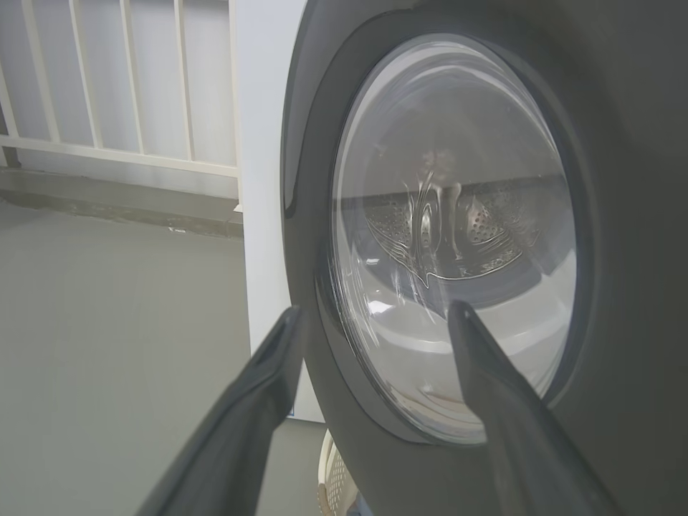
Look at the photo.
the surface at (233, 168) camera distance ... 4.3 ft
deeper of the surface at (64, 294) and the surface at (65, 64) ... the surface at (65, 64)
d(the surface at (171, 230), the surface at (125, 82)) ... 1.7 ft
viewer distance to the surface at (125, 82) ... 4.0 ft
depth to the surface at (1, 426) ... 2.1 ft
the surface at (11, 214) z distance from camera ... 4.4 ft
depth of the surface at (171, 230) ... 4.5 ft
